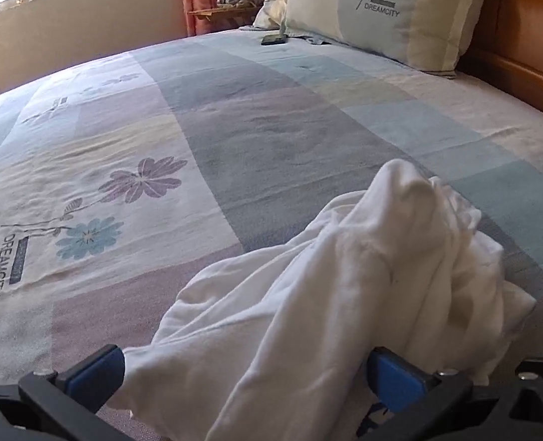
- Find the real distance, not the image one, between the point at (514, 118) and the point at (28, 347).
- 77.1 centimeters.
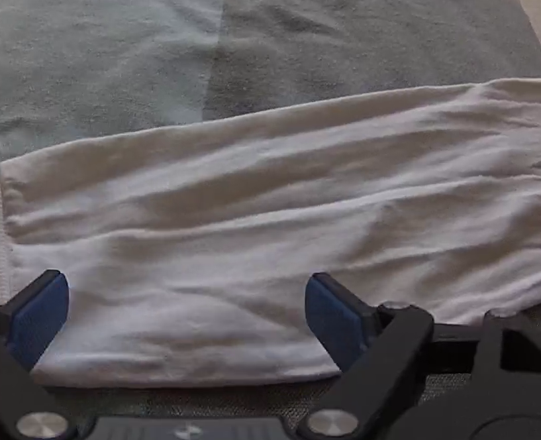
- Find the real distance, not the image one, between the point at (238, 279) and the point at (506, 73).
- 22.8 centimeters.
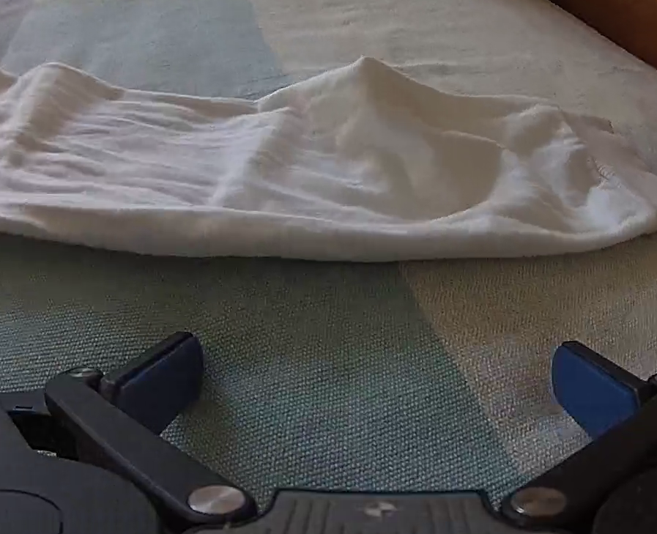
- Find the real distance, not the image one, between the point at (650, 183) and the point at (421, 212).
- 10.8 centimeters.
